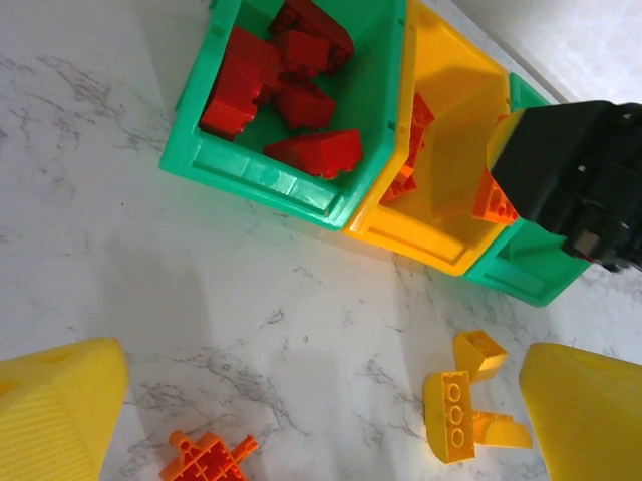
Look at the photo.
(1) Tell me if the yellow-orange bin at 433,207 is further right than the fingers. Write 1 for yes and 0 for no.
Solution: 1
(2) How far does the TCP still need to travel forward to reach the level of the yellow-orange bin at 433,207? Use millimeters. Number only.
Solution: 256
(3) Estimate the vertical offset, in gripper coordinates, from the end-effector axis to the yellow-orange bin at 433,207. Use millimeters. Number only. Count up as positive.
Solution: -78
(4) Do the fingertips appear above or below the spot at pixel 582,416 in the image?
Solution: above
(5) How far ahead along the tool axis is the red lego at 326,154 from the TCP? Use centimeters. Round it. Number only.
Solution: 15
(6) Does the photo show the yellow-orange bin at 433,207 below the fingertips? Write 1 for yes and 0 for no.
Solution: 0
